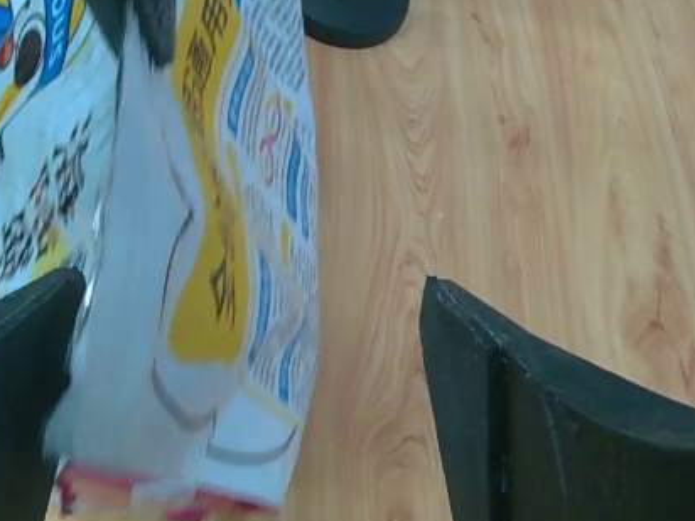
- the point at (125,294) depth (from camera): 13.4 cm
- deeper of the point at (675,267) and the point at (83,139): the point at (675,267)
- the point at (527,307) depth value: 49.1 cm
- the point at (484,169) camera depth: 52.4 cm
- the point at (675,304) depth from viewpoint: 53.0 cm
